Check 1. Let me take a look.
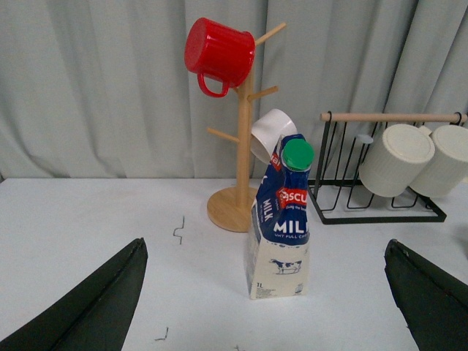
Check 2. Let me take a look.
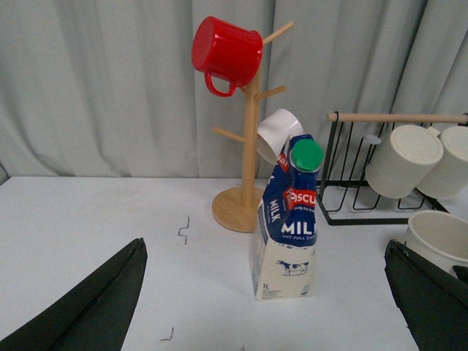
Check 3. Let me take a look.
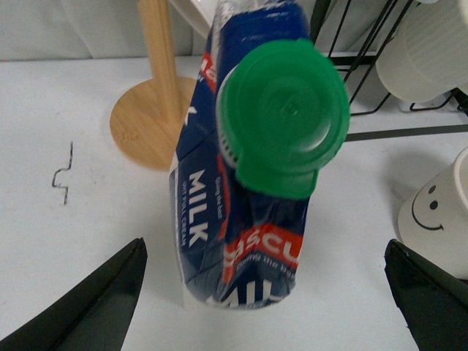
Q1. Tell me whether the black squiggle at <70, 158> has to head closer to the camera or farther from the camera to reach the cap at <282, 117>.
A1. closer

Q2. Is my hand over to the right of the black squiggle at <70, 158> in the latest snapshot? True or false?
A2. true

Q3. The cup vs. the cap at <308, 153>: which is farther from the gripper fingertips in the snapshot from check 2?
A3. cup

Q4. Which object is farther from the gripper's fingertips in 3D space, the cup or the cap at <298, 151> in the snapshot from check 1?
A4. cup

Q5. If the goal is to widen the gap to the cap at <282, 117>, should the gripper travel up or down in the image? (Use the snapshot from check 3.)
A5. down

